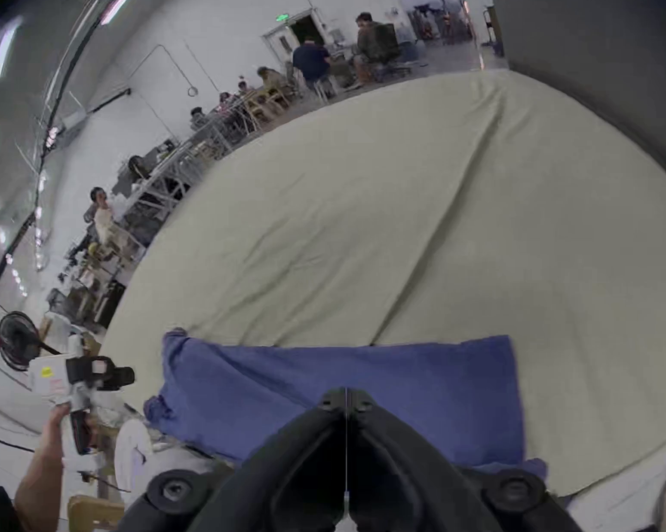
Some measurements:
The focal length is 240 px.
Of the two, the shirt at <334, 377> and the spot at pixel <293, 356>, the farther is the spot at pixel <293, 356>.
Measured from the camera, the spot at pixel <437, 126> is 536 millimetres away.
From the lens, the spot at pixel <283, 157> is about 834 millimetres away.
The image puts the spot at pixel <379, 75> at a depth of 3376 millimetres.
